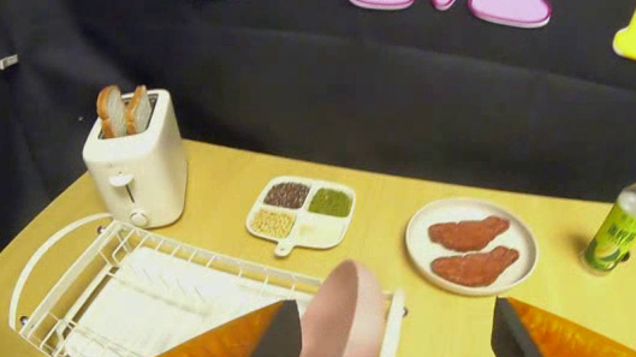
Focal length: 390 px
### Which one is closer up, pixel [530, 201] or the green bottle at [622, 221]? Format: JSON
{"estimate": "green bottle at [622, 221]"}

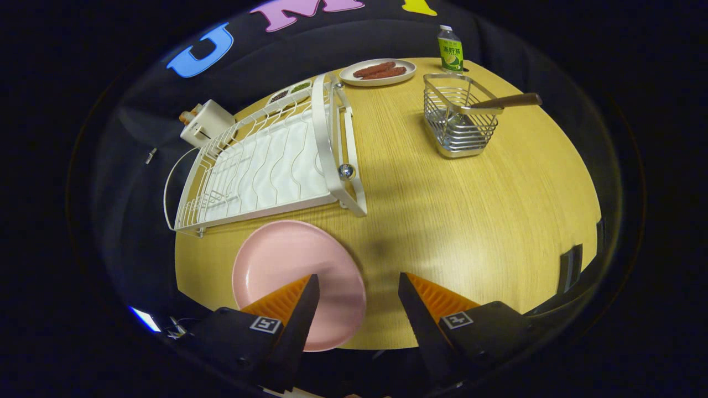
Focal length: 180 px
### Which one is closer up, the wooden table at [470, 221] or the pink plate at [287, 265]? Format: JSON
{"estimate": "wooden table"}

